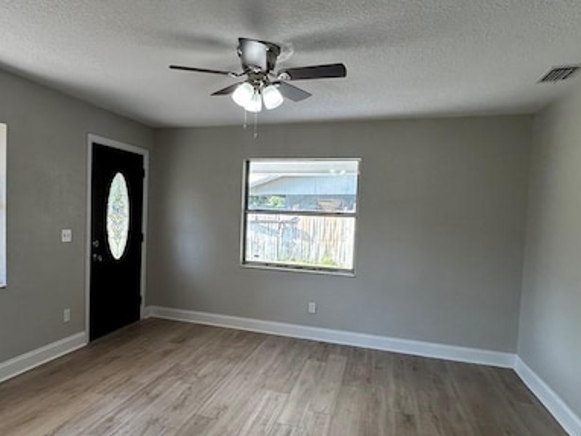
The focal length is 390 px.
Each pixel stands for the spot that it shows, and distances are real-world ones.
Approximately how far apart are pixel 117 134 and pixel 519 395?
4708 mm

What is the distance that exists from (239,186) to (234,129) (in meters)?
0.71

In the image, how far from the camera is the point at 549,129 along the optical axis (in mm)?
3778

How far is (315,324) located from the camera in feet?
15.3

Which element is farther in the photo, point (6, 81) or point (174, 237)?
point (174, 237)

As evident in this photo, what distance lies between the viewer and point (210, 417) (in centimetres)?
272

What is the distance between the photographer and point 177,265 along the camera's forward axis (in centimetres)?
504

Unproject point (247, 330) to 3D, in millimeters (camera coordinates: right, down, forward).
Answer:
(-589, 1419, 4805)

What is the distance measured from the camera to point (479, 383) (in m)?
3.77

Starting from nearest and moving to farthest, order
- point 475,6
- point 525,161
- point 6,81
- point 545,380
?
1. point 475,6
2. point 6,81
3. point 545,380
4. point 525,161

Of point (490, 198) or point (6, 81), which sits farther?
point (490, 198)

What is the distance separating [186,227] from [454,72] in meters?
3.45

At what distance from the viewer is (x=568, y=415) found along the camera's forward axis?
120 inches

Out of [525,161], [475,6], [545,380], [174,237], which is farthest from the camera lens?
[174,237]

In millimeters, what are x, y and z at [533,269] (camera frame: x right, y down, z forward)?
(2225, 496, 3979)

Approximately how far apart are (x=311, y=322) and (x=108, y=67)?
3.43m

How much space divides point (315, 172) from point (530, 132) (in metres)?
2.14

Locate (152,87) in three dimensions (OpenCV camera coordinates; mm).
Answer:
(-1217, -1128, 3264)

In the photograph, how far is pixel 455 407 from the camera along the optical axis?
10.6 ft

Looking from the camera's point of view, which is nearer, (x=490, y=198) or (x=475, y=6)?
(x=475, y=6)

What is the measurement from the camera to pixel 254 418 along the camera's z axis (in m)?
2.78

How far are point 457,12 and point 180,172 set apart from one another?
145 inches

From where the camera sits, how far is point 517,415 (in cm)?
321
